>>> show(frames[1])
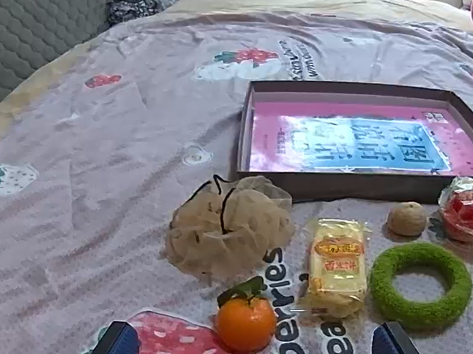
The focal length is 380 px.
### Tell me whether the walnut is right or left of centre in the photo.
right

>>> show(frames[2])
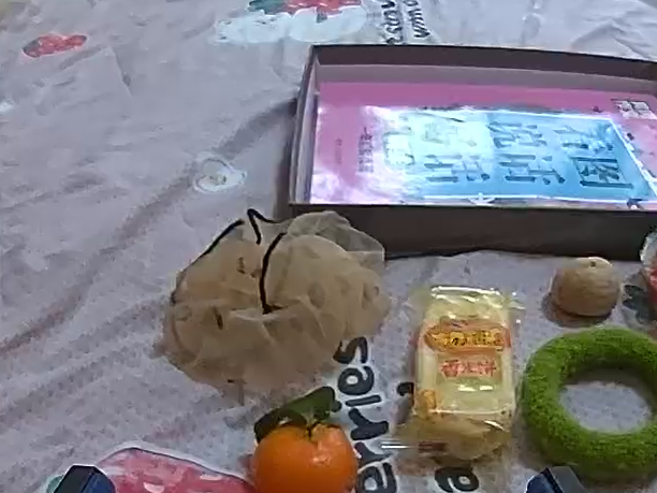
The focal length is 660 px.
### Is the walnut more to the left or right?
right

